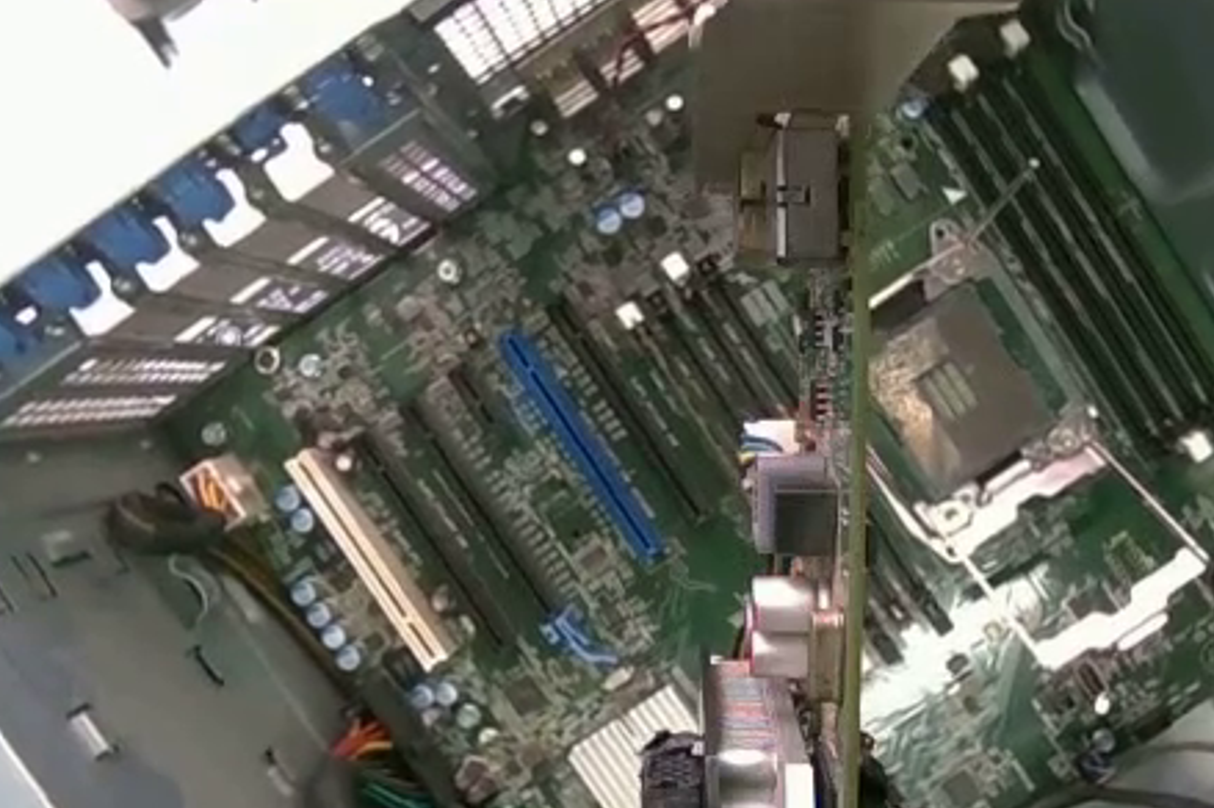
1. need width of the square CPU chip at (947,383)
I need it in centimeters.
4.6 cm
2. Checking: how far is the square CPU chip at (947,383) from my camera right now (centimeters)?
37.4 cm
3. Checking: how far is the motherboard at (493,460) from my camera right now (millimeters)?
377 mm
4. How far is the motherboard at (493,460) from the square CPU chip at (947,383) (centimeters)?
15.8 cm
